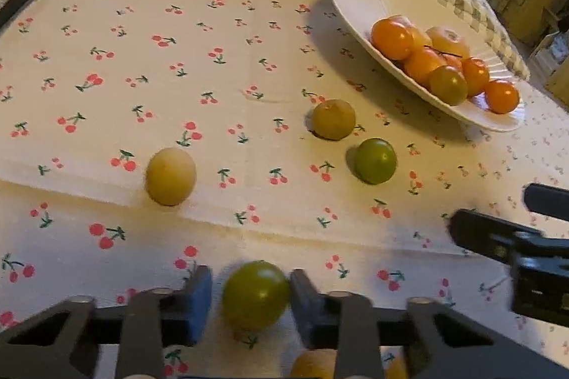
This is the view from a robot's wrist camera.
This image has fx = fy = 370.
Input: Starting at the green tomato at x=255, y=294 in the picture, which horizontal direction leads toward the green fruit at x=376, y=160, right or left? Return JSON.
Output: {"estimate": "right"}
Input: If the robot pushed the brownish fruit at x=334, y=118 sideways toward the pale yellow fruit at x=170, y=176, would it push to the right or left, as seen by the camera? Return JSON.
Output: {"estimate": "left"}
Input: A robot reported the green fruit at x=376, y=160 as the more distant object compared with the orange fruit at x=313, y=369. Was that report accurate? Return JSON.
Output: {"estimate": "yes"}
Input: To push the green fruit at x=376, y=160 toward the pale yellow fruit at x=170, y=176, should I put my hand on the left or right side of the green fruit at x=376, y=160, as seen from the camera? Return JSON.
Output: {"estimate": "right"}
